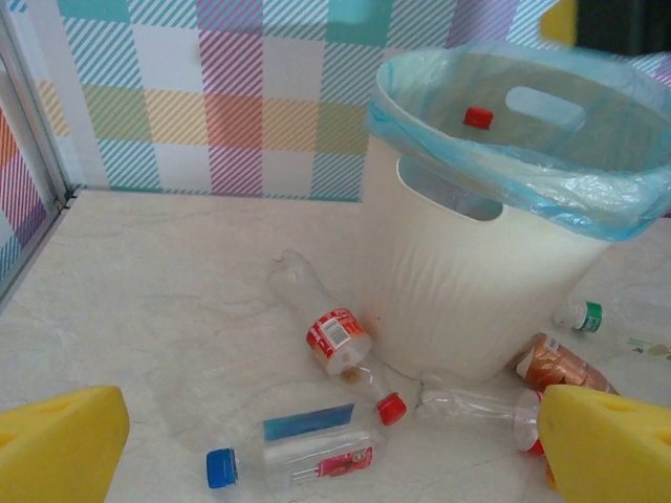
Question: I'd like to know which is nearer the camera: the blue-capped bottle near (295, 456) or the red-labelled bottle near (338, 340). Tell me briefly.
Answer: Should be the blue-capped bottle.

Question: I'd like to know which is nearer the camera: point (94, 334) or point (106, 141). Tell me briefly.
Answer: Should be point (94, 334).

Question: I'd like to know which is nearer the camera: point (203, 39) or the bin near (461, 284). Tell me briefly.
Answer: Should be the bin near (461, 284).

